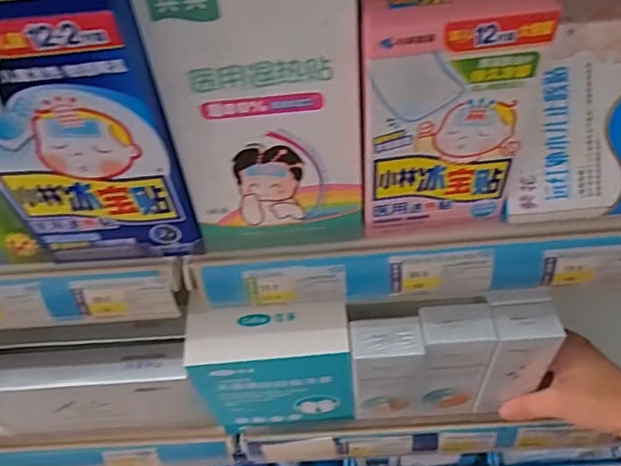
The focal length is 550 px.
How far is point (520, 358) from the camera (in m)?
0.41
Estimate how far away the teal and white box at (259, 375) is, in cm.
44.7
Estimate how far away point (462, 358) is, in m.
0.42
